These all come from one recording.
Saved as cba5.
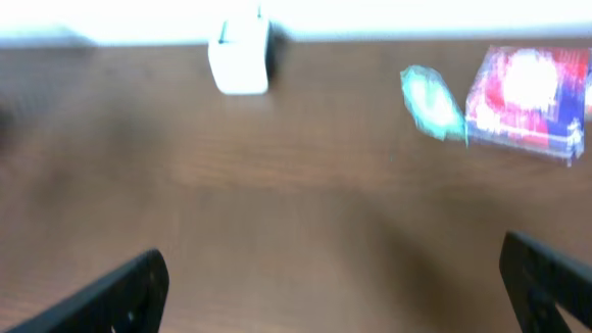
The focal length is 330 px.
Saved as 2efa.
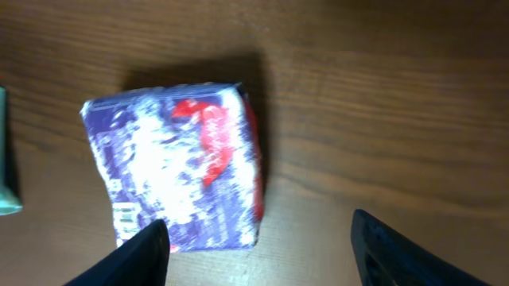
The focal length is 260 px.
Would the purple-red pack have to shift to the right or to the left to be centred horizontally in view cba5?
left
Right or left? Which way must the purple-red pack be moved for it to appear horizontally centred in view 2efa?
right
